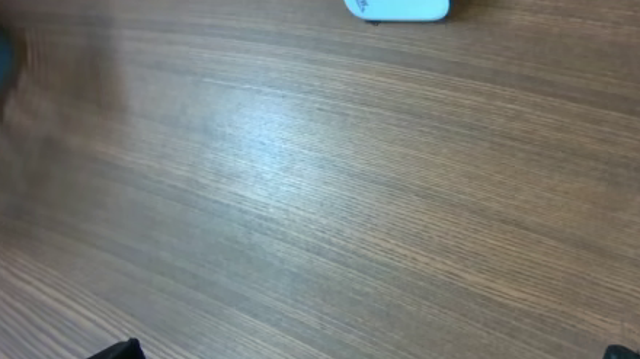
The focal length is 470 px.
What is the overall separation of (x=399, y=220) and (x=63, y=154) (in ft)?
1.201

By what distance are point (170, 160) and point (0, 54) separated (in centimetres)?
28.7

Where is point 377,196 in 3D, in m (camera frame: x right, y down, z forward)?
(0.046, 0.014, 0.364)

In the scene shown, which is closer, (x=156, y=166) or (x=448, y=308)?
(x=448, y=308)

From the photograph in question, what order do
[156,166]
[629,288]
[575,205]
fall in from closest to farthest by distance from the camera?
[629,288] → [575,205] → [156,166]

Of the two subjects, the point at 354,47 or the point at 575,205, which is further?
the point at 354,47

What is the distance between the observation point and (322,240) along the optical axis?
1.220ft

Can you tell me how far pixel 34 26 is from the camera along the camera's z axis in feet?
1.970

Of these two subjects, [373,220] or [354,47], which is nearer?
[373,220]

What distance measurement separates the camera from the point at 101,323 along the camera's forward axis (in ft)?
1.423

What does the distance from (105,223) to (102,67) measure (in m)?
0.176

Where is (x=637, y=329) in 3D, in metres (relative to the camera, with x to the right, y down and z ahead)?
(0.198, 0.093, 0.269)

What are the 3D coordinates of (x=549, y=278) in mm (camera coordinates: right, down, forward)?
(153, 66, 298)

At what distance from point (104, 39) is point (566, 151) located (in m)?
0.485

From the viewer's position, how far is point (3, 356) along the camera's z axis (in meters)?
0.466

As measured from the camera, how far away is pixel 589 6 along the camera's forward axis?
0.342 metres

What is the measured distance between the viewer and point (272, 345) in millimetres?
363

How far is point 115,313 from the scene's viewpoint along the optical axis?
0.431m

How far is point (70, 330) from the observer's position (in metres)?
0.444

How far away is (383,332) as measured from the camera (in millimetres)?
332

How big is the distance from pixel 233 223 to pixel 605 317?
0.290m

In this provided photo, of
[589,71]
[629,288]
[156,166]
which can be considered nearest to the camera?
[629,288]

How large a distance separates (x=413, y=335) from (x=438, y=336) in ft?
0.057
